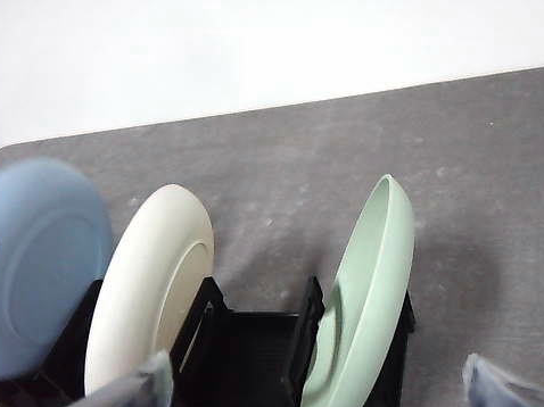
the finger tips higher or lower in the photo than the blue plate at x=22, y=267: Lower.
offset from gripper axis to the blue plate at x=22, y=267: 24 cm left and 7 cm down.
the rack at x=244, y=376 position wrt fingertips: 7 cm left, 19 cm down and 29 cm forward.
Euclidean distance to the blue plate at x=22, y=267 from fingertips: 36 cm.
